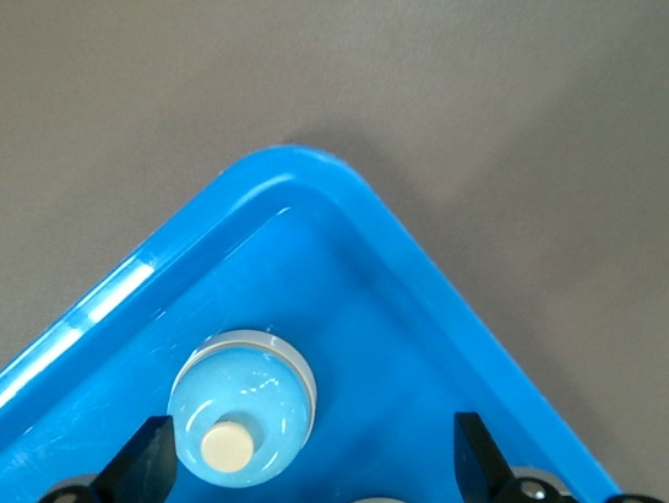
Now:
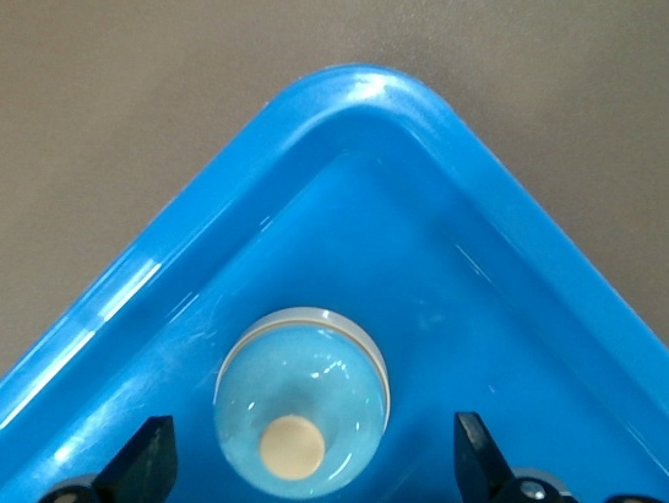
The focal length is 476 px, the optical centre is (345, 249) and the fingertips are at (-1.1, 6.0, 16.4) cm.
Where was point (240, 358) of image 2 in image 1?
[193, 371]
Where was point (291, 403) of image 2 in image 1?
[230, 410]
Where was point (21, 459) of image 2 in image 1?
out of view
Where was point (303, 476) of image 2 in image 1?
[236, 469]
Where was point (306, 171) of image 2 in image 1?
[259, 219]
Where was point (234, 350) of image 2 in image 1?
[189, 363]
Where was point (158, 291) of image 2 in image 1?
[134, 306]
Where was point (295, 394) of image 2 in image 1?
[234, 403]
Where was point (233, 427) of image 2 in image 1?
[182, 427]
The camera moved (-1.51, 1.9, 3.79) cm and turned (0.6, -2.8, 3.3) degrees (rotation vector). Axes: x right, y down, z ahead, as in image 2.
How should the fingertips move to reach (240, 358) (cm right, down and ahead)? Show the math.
In image 1: (193, 371)
Lens distortion: small
Without the rotation = (193, 371) rotated by (-0.6, 2.8, -3.3) degrees = (225, 382)
Shift in y = 382 - 358 = 24 px
Pixels from centre = 382 - 249 = 133 px
Depth = (focal length * move down - pixels from centre * move ahead) / shift = (476 * 1.9 - 133 * 3.79) / 24 = (904.4 - 504.07) / 24 = 400.33 / 24 = 16.7 cm
Right of the camera = (x - centre x) * depth / focal length = (240 - 345) * 16.7 / 476 = -3.7 cm
Down from the camera = (y - centre y) * depth / focal length = (358 - 249) * 16.7 / 476 = 3.8 cm
Offset = (right, down, depth) - fingertips = (-3.7, 3.8, 16.7) - (-1.1, 6.0, 16.4) = (-2.6, -2.2, 0.3) cm
Between the fingers? no
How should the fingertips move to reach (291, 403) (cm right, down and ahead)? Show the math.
In image 1: (230, 410)
Lens distortion: small
Without the rotation = (230, 410) rotated by (-0.6, 2.8, -3.3) degrees = (263, 420)
Shift in x = 263 - 291 = -28 px
Pixels from centre = 263 - 345 = -82 px
Depth = (focal length * move right - pixels from centre * move ahead) / shift = (476 * (-1.51) - (-82) * 3.79) / (-28) = (-718.76 - (-310.78)) / (-28) = -407.98 / (-28) = 14.6 cm
Right of the camera = (x - centre x) * depth / focal length = (291 - 345) * 14.6 / 476 = -1.7 cm
Down from the camera = (y - centre y) * depth / focal length = (403 - 249) * 14.6 / 476 = 4.7 cm
Offset = (right, down, depth) - fingertips = (-1.7, 4.7, 14.6) - (-1.1, 6.0, 16.4) = (-0.6, -1.3, -1.8) cm
Between the fingers? maybe
